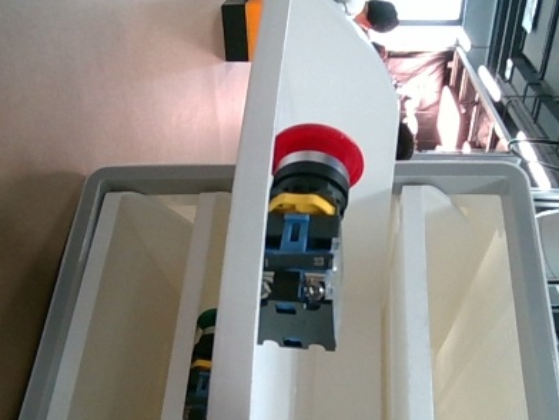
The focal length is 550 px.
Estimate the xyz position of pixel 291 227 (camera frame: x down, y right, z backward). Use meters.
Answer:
(0.007, 0.004, -0.198)

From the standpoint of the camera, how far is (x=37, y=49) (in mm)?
318

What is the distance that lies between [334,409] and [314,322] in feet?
0.423

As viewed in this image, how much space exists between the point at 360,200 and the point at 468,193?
0.093 metres

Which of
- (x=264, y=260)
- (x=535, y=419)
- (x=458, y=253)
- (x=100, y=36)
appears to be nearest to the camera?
(x=264, y=260)

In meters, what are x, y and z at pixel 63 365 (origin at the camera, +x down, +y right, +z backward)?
(0.090, -0.125, -0.310)

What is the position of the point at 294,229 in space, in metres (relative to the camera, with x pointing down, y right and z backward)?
(0.007, 0.005, -0.200)

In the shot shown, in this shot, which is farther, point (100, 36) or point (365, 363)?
point (100, 36)

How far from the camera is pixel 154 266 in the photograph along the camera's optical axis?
38.0 cm

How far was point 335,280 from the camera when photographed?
0.202 meters

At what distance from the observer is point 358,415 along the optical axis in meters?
0.309

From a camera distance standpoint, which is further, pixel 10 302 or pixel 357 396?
pixel 357 396

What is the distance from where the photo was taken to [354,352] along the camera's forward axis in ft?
1.074

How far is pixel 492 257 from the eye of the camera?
347 mm

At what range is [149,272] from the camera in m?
0.377

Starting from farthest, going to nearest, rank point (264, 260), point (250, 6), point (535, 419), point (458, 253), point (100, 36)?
point (250, 6) > point (100, 36) > point (458, 253) > point (535, 419) > point (264, 260)

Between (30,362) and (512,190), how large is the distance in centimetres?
30.6

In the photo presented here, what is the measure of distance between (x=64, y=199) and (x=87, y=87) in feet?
0.272

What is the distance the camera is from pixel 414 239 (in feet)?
1.076

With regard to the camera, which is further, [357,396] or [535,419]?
[357,396]

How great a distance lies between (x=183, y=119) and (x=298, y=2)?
0.387 meters

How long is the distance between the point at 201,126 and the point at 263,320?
1.649 feet

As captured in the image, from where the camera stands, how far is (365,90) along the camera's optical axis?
0.283 meters
